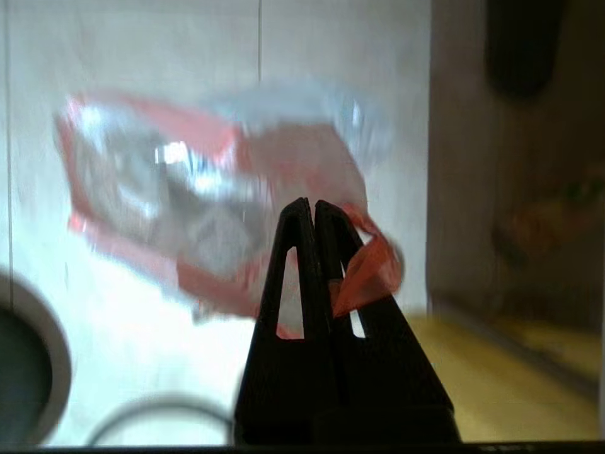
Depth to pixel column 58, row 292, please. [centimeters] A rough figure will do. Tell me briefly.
Somewhere near 48 cm.
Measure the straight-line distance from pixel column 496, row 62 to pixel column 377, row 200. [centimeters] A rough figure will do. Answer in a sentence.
They're about 23 cm apart.
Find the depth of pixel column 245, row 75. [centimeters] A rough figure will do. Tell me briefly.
50 cm.
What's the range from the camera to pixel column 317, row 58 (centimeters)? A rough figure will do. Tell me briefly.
Close to 50 cm.
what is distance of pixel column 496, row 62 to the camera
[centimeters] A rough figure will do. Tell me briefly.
Around 52 cm.
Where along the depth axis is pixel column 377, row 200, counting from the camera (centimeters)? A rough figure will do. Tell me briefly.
Around 52 cm.
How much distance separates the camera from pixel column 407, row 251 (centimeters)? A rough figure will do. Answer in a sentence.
I'd say 53 cm.
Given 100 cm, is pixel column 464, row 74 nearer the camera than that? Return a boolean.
True
